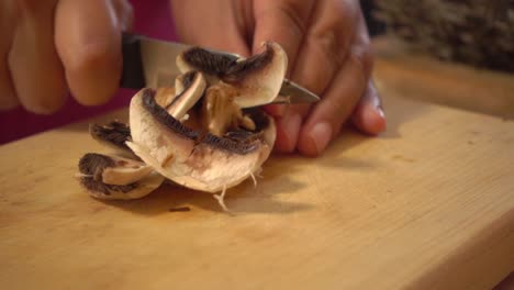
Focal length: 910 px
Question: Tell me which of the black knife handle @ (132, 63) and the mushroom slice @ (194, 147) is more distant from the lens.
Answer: The black knife handle is farther.

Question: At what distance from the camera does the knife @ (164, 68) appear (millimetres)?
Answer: It's about 398mm away.

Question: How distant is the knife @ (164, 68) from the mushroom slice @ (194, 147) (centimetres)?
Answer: Just about 7.3cm.

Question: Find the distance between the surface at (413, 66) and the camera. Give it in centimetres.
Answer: Somewhere near 53.0cm.

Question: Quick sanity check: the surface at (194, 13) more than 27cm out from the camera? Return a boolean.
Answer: true

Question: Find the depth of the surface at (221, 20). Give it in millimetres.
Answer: I'd estimate 411mm.

